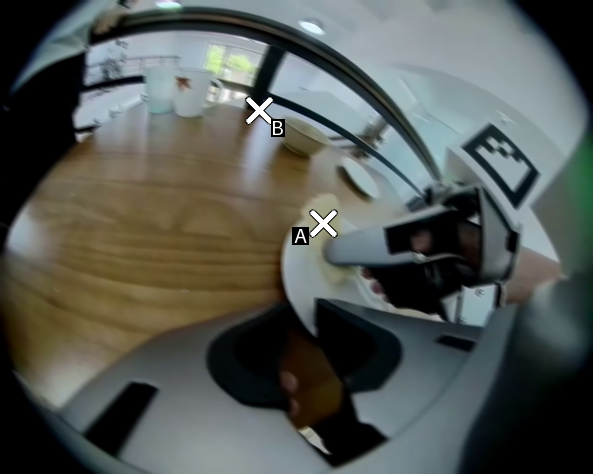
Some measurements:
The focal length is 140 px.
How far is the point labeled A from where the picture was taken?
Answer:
Approximately 14.1 centimeters
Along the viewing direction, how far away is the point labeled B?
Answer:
Approximately 37.1 centimeters
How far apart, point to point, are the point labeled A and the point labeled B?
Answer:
Approximately 49.8 centimeters
